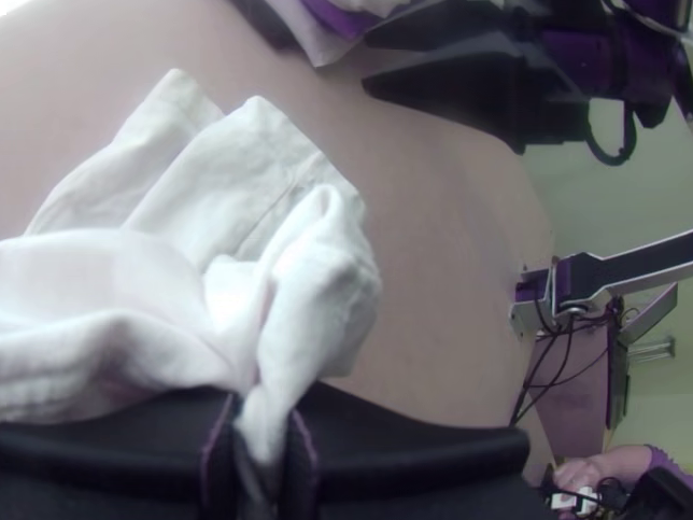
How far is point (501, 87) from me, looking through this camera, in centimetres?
Point (501, 87) sits about 15.1cm away.
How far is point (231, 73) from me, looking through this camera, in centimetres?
Point (231, 73) sits about 29.0cm away.
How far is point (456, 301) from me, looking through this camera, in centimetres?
Point (456, 301) sits about 41.9cm away.
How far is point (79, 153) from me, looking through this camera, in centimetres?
Point (79, 153) sits about 19.9cm away.
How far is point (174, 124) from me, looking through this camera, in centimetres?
Point (174, 124) sits about 22.0cm away.
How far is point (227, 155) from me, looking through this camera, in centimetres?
Point (227, 155) sits about 23.0cm away.
